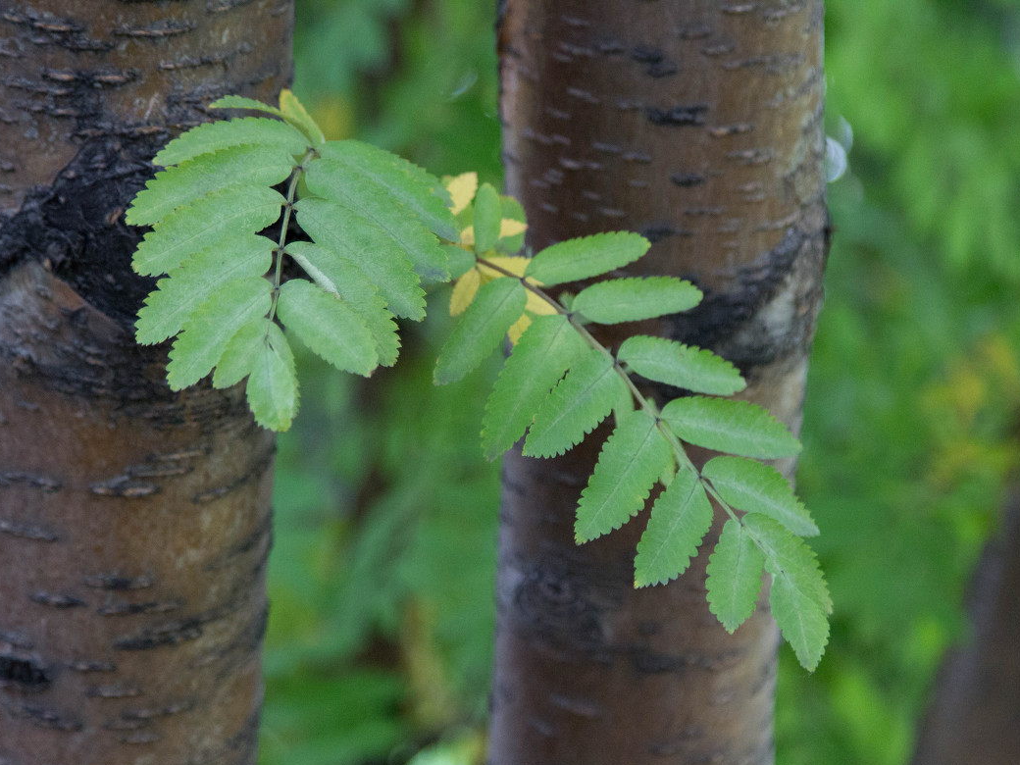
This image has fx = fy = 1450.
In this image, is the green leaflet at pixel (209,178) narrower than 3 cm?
yep
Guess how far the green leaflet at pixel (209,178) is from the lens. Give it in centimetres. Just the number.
36.3
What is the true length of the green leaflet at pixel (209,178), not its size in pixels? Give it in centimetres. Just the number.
4.4
